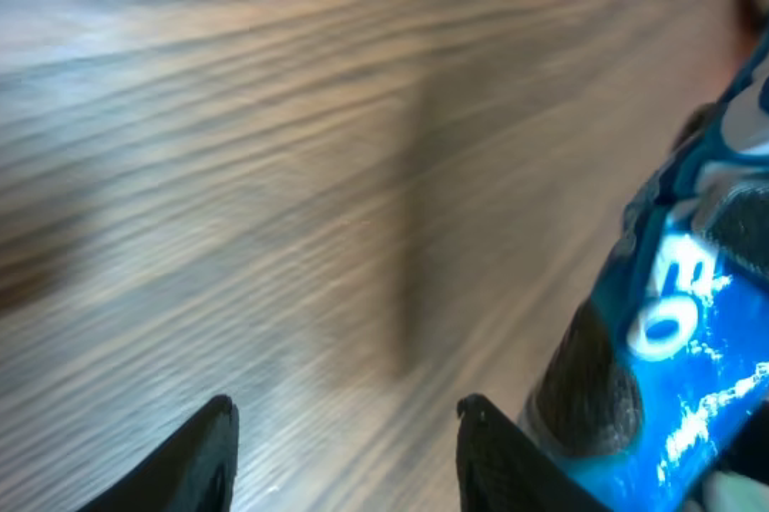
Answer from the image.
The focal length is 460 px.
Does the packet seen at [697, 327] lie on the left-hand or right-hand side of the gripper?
Right.
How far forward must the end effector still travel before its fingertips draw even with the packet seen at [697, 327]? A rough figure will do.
16 millimetres.
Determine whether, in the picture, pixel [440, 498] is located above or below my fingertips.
Below.
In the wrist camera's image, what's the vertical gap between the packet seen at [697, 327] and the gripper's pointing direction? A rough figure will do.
Up: 12 millimetres.
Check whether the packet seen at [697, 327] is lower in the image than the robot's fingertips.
No.
